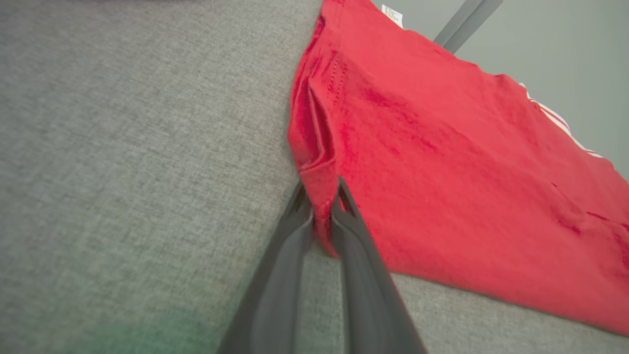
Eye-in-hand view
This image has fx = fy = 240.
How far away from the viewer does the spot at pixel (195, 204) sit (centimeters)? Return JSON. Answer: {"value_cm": 8.5}
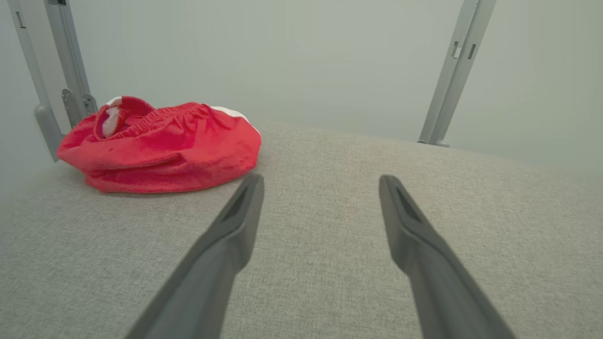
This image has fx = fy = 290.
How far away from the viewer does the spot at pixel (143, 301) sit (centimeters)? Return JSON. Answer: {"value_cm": 20.7}
